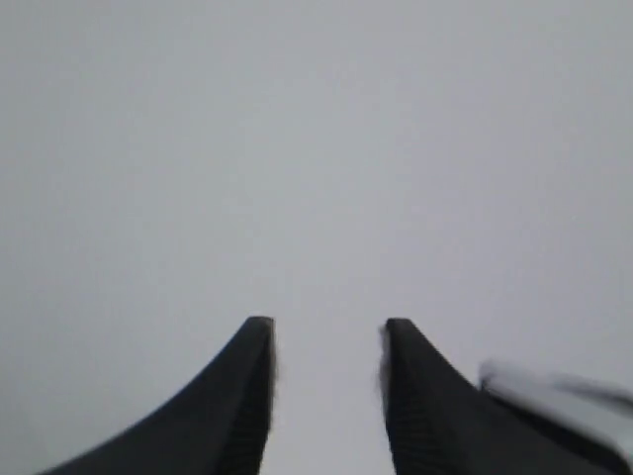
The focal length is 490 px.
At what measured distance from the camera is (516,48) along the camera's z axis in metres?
0.34

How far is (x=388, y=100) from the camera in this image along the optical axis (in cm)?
35.2

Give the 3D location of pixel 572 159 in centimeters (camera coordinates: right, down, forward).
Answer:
(17.9, -4.0, 34.6)

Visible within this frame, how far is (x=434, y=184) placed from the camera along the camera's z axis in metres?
0.35

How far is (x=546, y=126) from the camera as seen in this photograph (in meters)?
0.35

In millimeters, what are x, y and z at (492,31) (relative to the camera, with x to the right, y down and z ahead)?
(122, -130, 345)

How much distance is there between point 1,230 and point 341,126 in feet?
0.90

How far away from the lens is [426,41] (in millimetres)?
348

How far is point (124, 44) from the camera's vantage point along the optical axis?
360 millimetres

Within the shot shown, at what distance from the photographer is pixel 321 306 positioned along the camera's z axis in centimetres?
36.3

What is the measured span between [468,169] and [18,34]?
345 millimetres

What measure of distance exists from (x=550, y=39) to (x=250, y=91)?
0.21 metres

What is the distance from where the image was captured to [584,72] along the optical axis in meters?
0.34

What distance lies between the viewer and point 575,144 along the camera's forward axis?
345 mm

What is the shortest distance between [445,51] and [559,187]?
0.12 meters

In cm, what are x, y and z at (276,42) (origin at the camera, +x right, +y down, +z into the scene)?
(-3.0, -12.6, 35.4)

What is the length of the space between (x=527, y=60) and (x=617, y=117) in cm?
7.3

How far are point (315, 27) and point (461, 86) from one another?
0.370 ft
